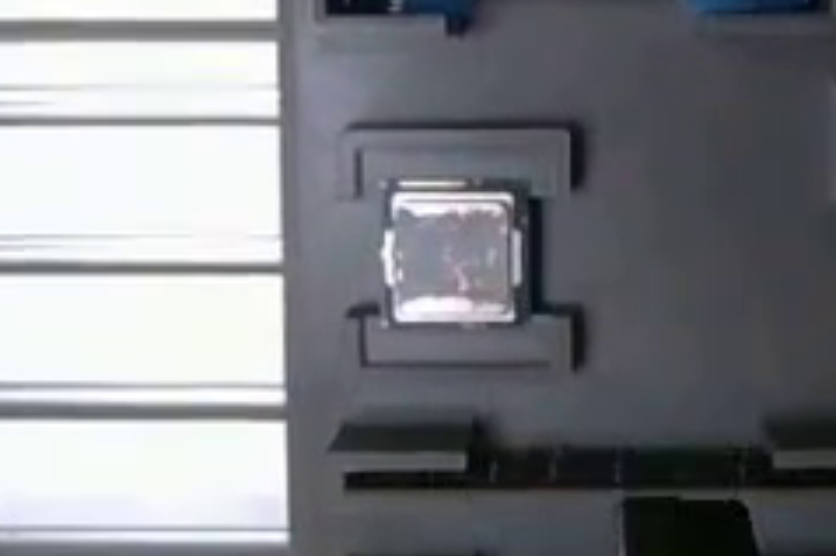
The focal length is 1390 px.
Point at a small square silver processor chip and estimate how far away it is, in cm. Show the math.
Location: (456, 260)
Opposite edges: (383, 255), (522, 255)
Apparent size = 522 - 383 = 139 px
Real size ≈ 3.5 cm
Distance from the camera = focal length · real size / apparent size = 1390 · 3.5 / 139 = 35.0 cm
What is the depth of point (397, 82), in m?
0.349
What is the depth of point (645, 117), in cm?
35.0
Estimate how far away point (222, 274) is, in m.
0.361
